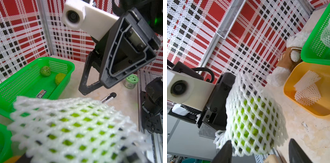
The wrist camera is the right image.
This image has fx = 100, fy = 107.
The gripper is lined up with the yellow-green custard apple at pixel (250, 123) once it moves 0.4 inches to the left and 0.1 inches up.
In the pointing direction, the distance still to close between the jaws and the yellow-green custard apple at pixel (250, 123) is 0.9 inches.
